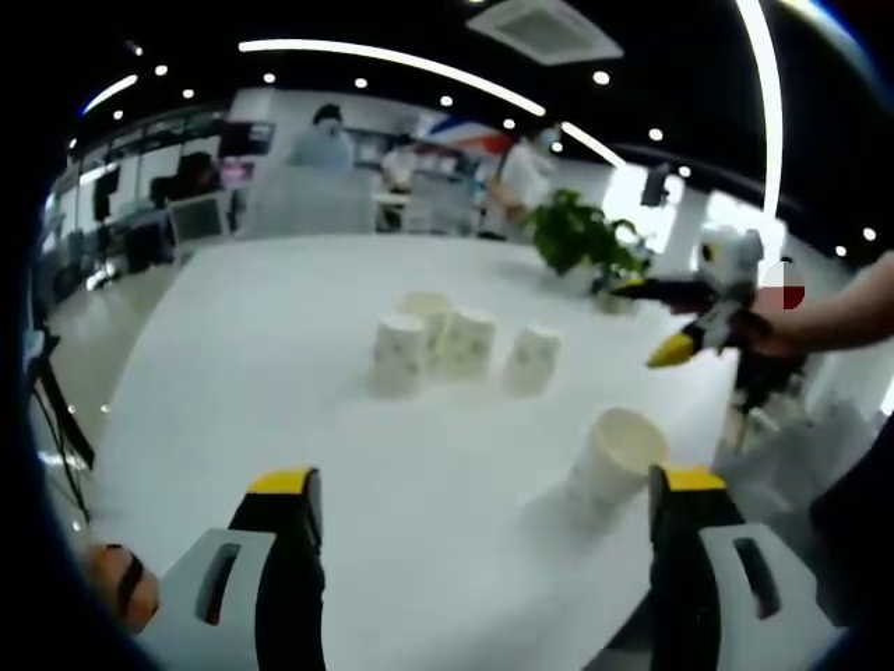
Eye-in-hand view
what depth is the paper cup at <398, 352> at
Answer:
The paper cup at <398, 352> is at a depth of 30.1 cm.
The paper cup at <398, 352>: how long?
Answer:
Physically, the paper cup at <398, 352> is about 9.3 cm in length.
